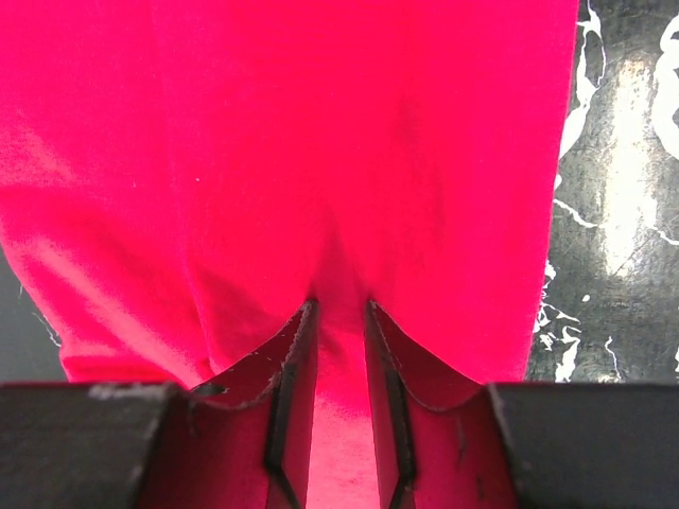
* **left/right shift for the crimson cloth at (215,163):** 4 cm to the left
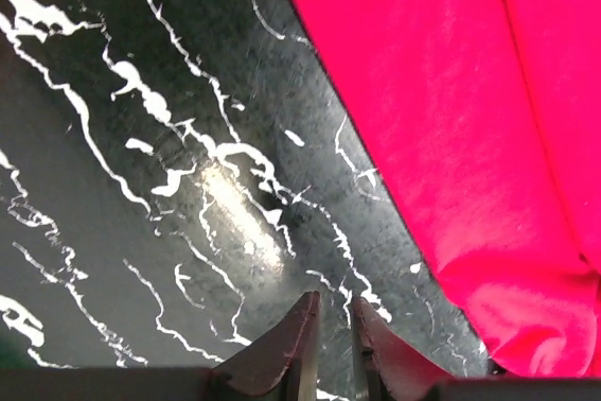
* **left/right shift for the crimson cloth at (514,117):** 8 cm to the right
